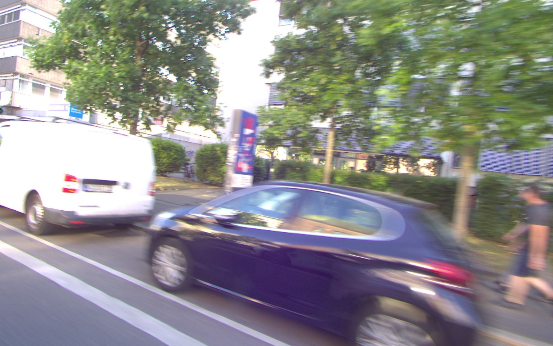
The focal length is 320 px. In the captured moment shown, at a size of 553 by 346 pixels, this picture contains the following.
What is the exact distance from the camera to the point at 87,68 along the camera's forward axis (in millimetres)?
11183

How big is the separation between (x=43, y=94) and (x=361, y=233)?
39741 millimetres

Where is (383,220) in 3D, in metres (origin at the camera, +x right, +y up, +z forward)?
(0.92, -0.39, 2.81)

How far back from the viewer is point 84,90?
10698 millimetres

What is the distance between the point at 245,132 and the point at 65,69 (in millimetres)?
7672

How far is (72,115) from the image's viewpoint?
852 inches

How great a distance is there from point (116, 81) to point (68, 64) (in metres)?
2.96

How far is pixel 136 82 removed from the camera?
1256cm

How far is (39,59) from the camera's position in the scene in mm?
11521

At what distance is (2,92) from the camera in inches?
1321

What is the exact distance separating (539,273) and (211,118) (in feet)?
39.3

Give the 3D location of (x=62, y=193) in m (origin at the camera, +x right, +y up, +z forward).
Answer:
(-3.42, -0.31, 5.03)

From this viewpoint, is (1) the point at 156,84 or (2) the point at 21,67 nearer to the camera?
(1) the point at 156,84

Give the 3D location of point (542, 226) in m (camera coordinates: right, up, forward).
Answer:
(3.55, -0.69, 4.43)

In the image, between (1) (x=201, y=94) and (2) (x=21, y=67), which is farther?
(2) (x=21, y=67)

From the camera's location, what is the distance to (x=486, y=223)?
364 inches

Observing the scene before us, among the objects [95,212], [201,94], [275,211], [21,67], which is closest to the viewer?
[275,211]

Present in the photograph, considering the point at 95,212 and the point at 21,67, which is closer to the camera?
the point at 95,212

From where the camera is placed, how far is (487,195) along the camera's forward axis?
10.0m

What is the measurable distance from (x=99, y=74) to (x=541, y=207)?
1169 cm

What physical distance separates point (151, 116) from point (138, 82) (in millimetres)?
2707

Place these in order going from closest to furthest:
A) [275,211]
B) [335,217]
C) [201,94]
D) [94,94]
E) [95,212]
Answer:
[335,217]
[275,211]
[95,212]
[94,94]
[201,94]

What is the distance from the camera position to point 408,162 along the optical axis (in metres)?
18.1
